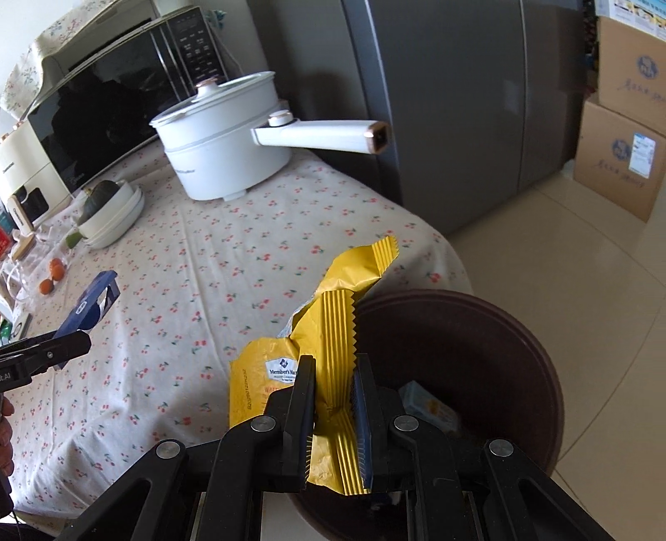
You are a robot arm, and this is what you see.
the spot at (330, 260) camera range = 29.4 centimeters.
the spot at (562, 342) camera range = 41.0 centimeters.
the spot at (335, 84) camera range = 46.7 centimeters.
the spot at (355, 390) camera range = 9.5 centimeters.
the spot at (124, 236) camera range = 48.1 centimeters.
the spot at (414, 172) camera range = 47.6 centimeters.
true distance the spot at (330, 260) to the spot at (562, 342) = 47.1 centimeters.
